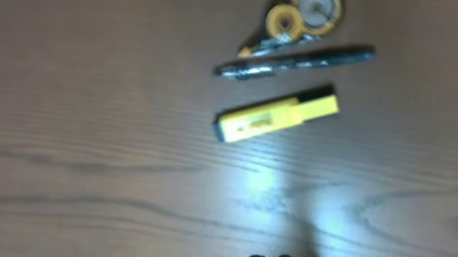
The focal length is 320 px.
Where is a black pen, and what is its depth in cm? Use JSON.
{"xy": [250, 68], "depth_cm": 28.3}
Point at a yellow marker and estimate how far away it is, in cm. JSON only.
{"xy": [246, 123], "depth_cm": 29.7}
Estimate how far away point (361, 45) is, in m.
0.28
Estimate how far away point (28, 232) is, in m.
0.38
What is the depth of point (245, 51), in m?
0.28
